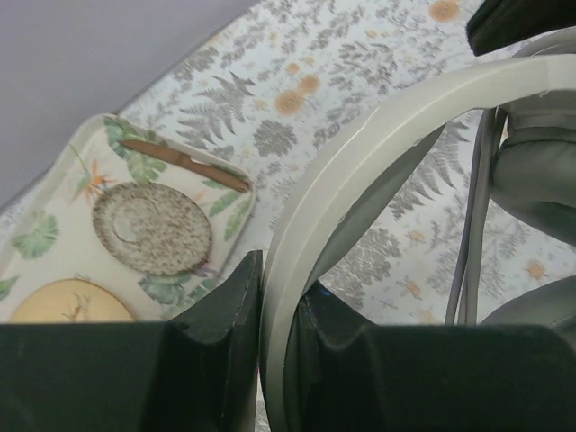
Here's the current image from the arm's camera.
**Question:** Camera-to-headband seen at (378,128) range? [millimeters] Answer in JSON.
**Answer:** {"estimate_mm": 97}

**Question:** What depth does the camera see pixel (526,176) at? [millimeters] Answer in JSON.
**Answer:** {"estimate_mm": 129}

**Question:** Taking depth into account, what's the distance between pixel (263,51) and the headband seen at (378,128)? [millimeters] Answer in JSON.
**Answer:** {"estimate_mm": 501}

